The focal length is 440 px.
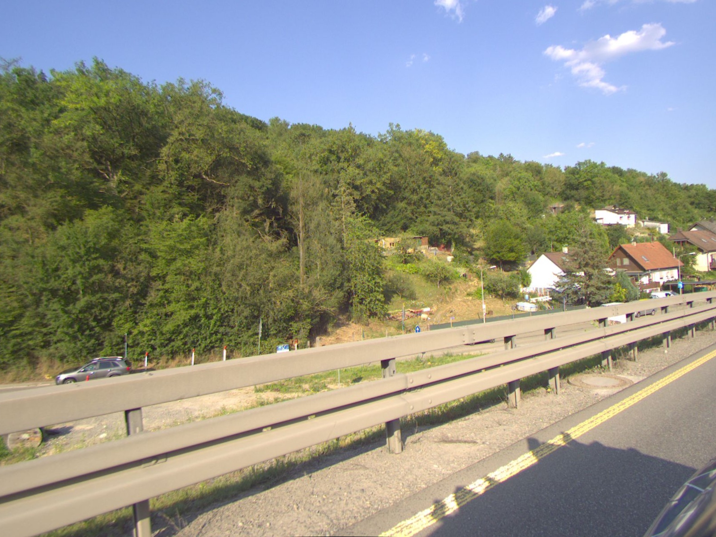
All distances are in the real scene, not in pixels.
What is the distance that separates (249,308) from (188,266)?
5.90 metres

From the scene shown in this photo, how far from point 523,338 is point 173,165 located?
41.3m

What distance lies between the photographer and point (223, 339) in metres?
37.9

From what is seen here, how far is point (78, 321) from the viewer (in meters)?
33.3

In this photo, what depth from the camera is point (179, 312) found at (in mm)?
34414

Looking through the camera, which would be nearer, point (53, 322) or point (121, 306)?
point (53, 322)

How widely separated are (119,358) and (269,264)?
12865 millimetres

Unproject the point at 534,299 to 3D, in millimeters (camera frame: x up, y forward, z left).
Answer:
(-4288, 65924, -25768)

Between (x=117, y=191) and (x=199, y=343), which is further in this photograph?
(x=117, y=191)

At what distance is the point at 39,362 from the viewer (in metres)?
32.7

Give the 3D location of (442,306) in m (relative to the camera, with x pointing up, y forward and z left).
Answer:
(-5.00, 60.61, -11.40)

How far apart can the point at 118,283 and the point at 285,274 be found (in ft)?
42.8

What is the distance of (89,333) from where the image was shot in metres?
33.6

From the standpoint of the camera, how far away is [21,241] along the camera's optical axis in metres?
37.1

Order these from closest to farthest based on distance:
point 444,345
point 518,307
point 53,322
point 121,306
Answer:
point 53,322, point 121,306, point 444,345, point 518,307

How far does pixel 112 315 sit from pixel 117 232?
758 centimetres

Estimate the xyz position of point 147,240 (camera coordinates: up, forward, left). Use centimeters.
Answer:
(242, 3905, 1887)

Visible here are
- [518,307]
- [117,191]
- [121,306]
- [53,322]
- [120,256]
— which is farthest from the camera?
[518,307]

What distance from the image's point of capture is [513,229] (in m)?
77.0

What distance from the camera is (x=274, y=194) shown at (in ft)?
197

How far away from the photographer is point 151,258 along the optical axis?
3497 cm

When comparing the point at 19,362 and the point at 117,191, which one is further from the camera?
the point at 117,191

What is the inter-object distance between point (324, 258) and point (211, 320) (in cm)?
1451
